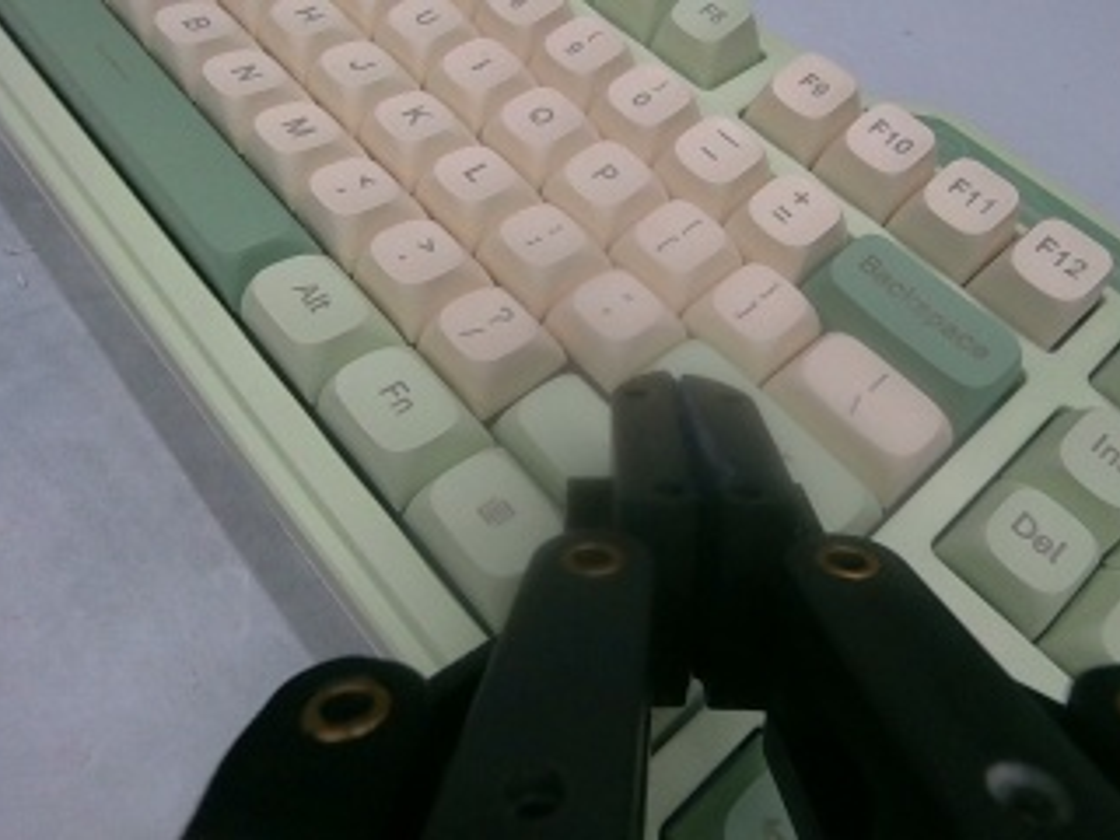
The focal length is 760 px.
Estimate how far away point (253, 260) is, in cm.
12.4
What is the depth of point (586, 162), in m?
0.140
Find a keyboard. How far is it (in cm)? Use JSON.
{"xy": [439, 211], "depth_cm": 13.5}
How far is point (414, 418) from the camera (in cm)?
11.0
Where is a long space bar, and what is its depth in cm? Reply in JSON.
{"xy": [232, 229], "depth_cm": 12.5}
